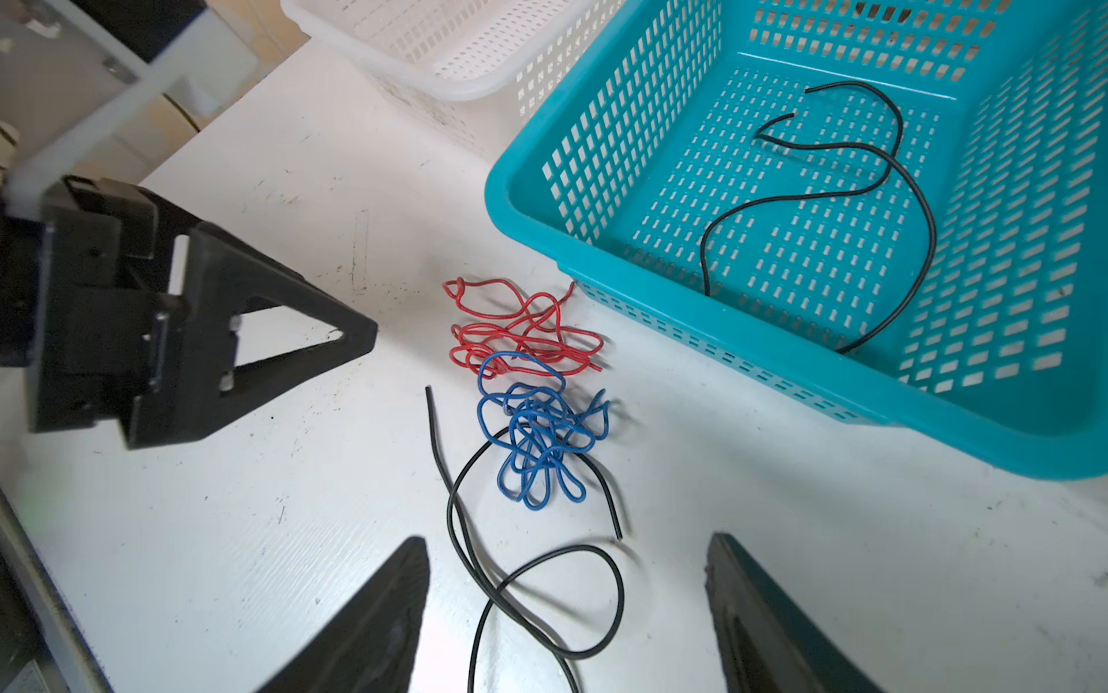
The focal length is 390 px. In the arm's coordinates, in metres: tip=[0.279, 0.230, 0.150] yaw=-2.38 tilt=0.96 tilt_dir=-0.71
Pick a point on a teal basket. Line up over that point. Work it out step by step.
Teal basket: pixel (636, 155)
Spot straight below the gripper: (599, 560)
Error right in the image ≈ 0.040 m
Error up in the image ≈ 0.258 m
Image right, in the arm's axes = (cos(yaw), sin(yaw)) = (cos(-2.38), sin(-2.38)) = (-0.724, -0.690)
Image up, in the arm's axes = (-sin(yaw), cos(yaw)) = (0.690, -0.724)
Move = error right × image right + error up × image up = 0.040 × (-0.724, -0.690) + 0.258 × (0.690, -0.724) = (0.149, -0.214) m
Goal = tip + move = (0.279, 0.230) + (0.149, -0.214) = (0.428, 0.016) m
Length of the move = √(0.149² + (-0.214)²) = 0.261 m
Already lined up (within 0.02 m)? 0.261 ≥ 0.02, so no
